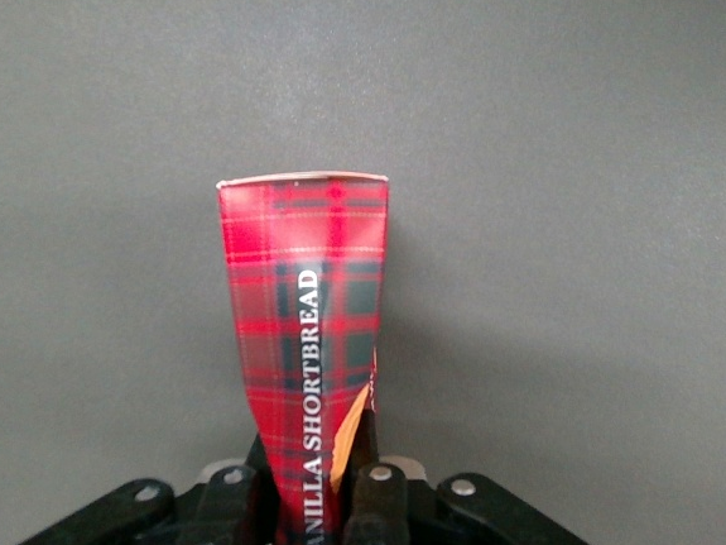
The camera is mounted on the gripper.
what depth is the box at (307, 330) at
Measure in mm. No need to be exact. 107 millimeters.
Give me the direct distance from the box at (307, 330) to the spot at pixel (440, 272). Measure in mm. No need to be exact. 128 millimeters.
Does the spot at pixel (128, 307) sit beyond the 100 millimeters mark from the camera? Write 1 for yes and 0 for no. 1
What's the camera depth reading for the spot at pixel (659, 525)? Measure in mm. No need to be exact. 238 millimeters.
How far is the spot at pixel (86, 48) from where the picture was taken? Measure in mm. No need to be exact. 213 millimeters.
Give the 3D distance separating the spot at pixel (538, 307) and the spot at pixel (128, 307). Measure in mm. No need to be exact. 190 millimeters.
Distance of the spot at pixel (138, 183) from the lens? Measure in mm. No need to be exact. 218 millimeters.
